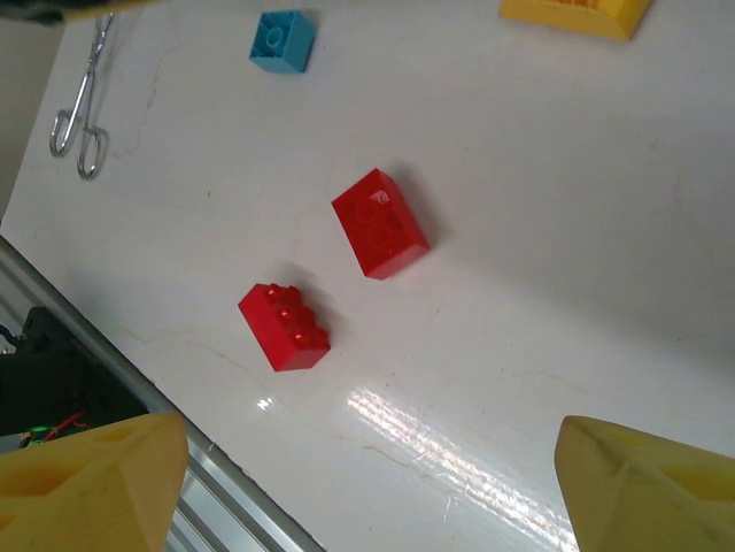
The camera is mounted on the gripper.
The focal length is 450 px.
<question>Which side of the photo, top or bottom, should a crop start from so that the red lego near (386, 238) disappears before the long blue lego near (284, 37)?</question>
<answer>Bottom</answer>
<question>With y measured downward from the top of the image, whose center has the higher y number, the red lego near (386, 238) or the long blue lego near (284, 37)?</question>
<answer>The red lego</answer>
